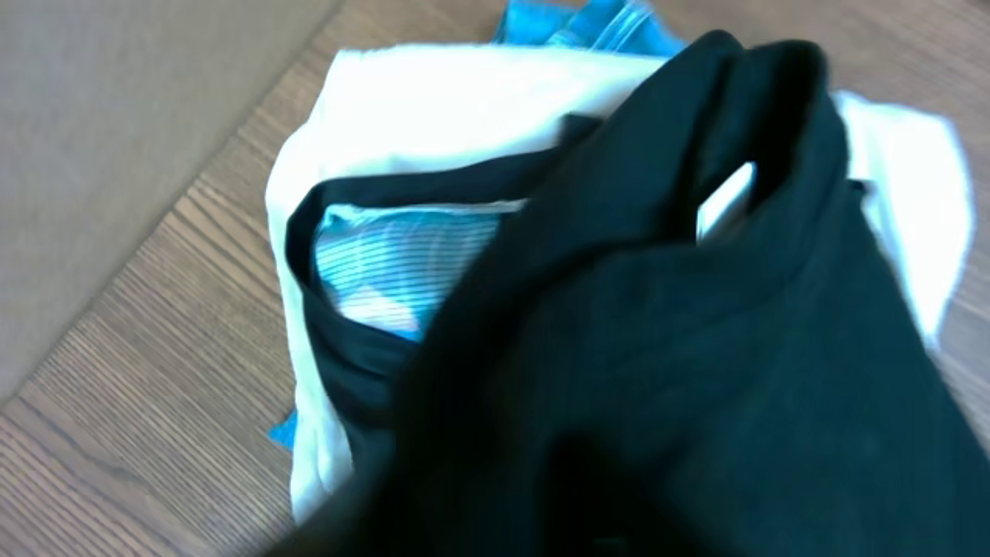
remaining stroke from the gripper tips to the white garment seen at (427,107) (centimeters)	14.6
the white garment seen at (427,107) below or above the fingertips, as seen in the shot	above
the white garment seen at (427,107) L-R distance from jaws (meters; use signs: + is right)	-0.028
